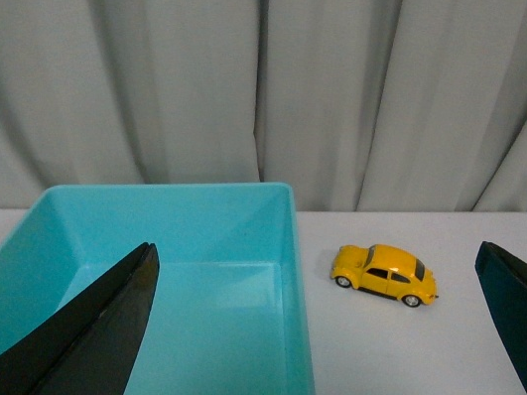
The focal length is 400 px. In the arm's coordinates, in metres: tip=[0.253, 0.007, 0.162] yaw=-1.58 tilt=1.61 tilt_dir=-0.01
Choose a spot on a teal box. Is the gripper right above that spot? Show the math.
Teal box: at (294, 246)
Spot straight below the gripper: below the image
Offset right in the image ~ 0.008 m
Offset up in the image ~ 0.173 m
Image right, in the arm's axes = (cos(yaw), sin(yaw)) = (cos(-1.58), sin(-1.58)) = (-0.009, -1.000)
Image up, in the arm's axes = (-sin(yaw), cos(yaw)) = (1.000, -0.009)
Move = offset right * image right + offset up * image up = 0.008 * (-0.009, -1.000) + 0.173 * (1.000, -0.009) = (0.173, -0.010) m
Goal = tip + move = (0.253, 0.007) + (0.173, -0.010) = (0.426, -0.003) m
Distance to move = sqrt(0.173**2 + (-0.010)**2) = 0.173 m
Lined up (within 0.02 m)? 0.173 >= 0.02, so no
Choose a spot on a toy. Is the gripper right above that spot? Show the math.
Toy: at (386, 274)
Spot straight below the gripper: below the image
Offset right in the image ~ 0.105 m
Offset up in the image ~ 0.216 m
Image right, in the arm's axes = (cos(yaw), sin(yaw)) = (cos(-1.58), sin(-1.58)) = (-0.009, -1.000)
Image up, in the arm's axes = (-sin(yaw), cos(yaw)) = (1.000, -0.009)
Move = offset right * image right + offset up * image up = 0.105 * (-0.009, -1.000) + 0.216 * (1.000, -0.009) = (0.215, -0.107) m
Goal = tip + move = (0.253, 0.007) + (0.215, -0.107) = (0.468, -0.100) m
Distance to move = sqrt(0.215**2 + (-0.107)**2) = 0.240 m
Lined up (within 0.02 m)? 0.240 >= 0.02, so no
